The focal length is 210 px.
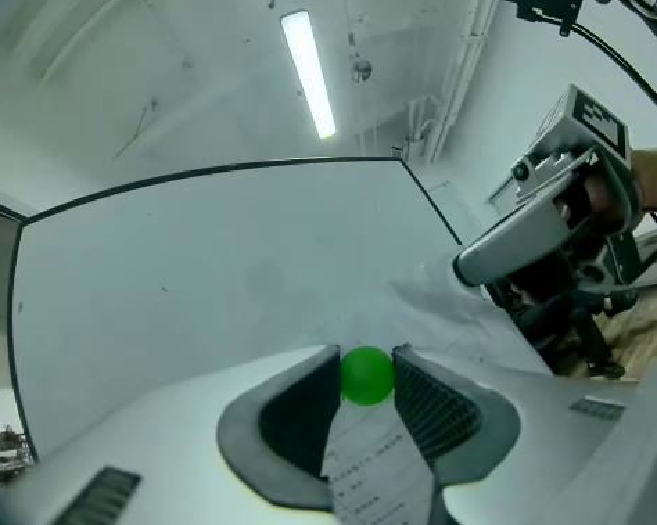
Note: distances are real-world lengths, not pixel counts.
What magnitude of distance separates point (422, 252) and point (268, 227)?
1.294 ft

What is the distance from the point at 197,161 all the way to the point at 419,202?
2.961 meters

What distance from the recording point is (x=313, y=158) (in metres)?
0.570

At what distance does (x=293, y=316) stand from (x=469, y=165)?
142.81 inches

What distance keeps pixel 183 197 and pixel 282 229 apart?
0.231m

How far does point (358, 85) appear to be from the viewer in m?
2.080

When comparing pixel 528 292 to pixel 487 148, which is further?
pixel 487 148

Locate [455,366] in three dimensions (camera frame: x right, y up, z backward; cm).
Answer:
(5.2, -4.6, -7.5)

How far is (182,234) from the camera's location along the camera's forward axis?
1.252 ft

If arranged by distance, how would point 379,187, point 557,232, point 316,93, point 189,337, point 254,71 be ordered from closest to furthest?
point 557,232
point 189,337
point 379,187
point 316,93
point 254,71

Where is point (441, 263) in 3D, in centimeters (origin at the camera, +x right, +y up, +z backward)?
(7.6, -0.2, -12.8)

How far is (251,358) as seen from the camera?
1.085 ft

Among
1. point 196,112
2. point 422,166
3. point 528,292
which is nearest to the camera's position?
point 528,292

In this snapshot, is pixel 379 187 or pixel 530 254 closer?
pixel 530 254

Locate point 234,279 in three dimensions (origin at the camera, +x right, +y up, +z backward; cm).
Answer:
(-17.1, -3.2, -37.8)

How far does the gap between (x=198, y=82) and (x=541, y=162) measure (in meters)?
2.695

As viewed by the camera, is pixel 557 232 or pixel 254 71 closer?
pixel 557 232

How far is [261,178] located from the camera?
19.26 inches

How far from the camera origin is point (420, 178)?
3050 millimetres

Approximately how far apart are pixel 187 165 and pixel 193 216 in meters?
2.820

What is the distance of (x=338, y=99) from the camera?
2200 millimetres

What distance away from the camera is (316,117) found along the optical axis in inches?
66.52

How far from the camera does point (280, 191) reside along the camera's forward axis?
19.20 inches
